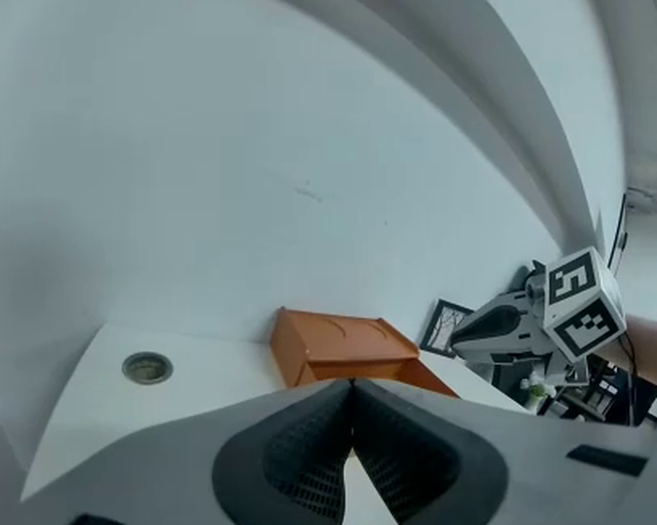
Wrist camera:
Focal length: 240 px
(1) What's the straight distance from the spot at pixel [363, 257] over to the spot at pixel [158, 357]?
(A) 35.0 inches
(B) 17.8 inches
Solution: (B) 17.8 inches
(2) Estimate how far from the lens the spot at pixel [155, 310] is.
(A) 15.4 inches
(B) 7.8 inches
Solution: (A) 15.4 inches
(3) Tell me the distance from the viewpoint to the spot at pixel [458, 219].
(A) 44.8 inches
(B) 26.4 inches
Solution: (B) 26.4 inches
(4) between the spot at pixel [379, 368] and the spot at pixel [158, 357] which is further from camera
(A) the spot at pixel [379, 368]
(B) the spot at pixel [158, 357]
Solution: (A) the spot at pixel [379, 368]
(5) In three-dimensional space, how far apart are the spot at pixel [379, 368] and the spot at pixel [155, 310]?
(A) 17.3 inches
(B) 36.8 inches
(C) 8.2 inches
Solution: (A) 17.3 inches
